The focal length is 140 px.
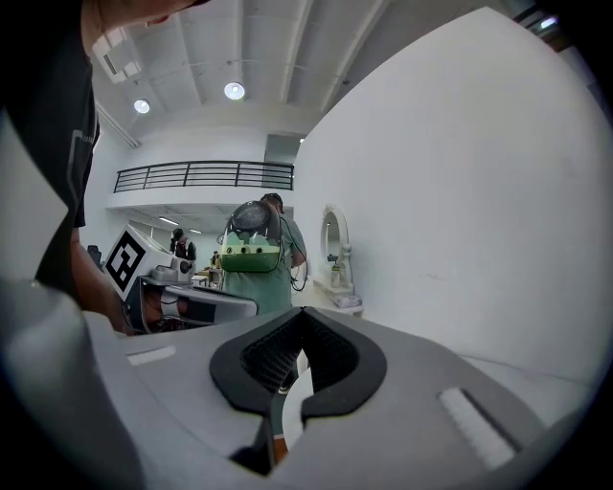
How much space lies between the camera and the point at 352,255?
1065 mm

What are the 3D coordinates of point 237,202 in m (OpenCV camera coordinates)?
(-1.789, -0.991, 3.424)

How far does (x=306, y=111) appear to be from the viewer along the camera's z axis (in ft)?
13.491

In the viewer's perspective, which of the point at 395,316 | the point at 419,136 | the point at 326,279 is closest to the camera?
the point at 419,136

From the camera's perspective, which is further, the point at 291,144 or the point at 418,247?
the point at 291,144

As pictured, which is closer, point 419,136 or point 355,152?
point 419,136

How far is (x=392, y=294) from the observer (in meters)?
0.674

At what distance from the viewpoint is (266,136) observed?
3836mm

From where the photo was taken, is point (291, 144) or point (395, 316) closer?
point (395, 316)

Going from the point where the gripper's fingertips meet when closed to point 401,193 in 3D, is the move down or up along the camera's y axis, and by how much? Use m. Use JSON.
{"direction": "up", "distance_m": 0.292}

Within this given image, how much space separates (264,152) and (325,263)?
3.944m

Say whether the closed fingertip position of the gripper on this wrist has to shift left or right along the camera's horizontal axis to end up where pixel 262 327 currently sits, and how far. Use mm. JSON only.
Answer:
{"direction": "left", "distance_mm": 18}

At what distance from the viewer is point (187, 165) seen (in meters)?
3.189

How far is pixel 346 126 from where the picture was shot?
113.1cm

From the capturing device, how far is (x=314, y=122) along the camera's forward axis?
13.637 ft

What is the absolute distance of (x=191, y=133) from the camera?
3.248 metres

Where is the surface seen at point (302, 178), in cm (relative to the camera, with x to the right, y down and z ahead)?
(-10.0, -128.5, 282.4)

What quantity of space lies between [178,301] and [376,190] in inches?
38.39

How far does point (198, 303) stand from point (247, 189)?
3.953 metres

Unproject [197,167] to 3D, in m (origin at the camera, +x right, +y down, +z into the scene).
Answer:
(-3.098, -2.078, 3.269)

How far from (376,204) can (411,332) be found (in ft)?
2.357

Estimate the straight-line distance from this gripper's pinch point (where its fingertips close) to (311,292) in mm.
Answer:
1289

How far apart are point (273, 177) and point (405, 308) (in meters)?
4.098

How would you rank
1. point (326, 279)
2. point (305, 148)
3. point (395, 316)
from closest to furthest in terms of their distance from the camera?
point (395, 316), point (326, 279), point (305, 148)

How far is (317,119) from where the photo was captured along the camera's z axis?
418.1 centimetres

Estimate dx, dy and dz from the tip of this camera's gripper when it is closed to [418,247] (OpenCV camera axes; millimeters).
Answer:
(498, -25, 442)

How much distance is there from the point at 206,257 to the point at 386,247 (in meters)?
7.319
